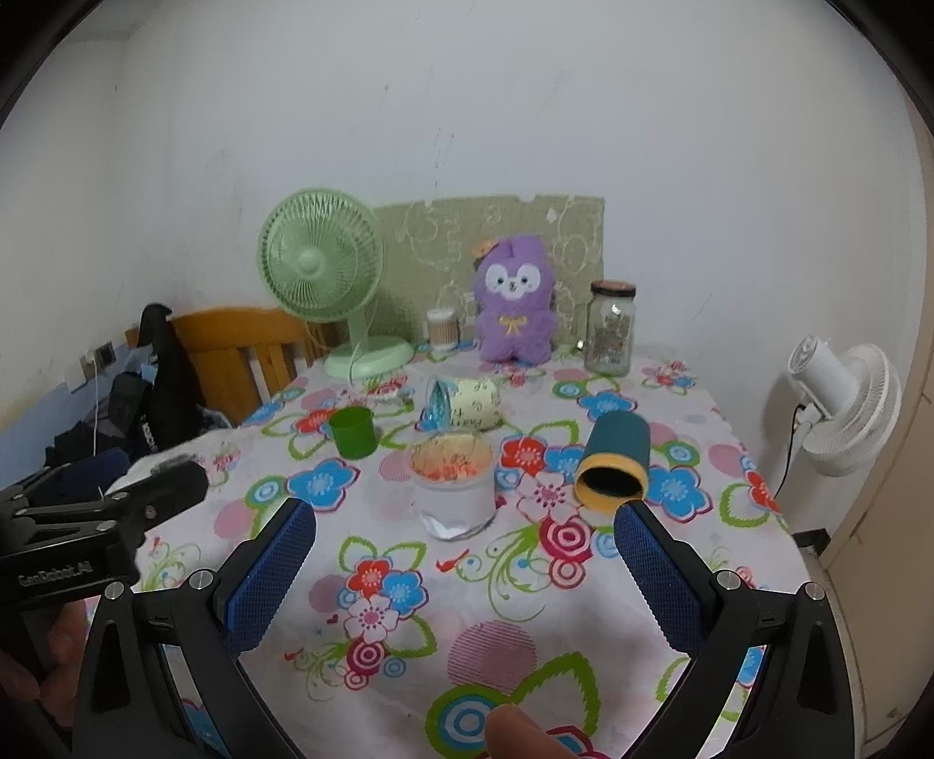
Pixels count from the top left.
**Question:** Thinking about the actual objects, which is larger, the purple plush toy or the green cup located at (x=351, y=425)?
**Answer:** The purple plush toy.

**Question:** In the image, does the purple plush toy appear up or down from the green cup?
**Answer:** Up.

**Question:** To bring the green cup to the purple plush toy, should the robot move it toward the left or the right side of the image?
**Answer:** Right.

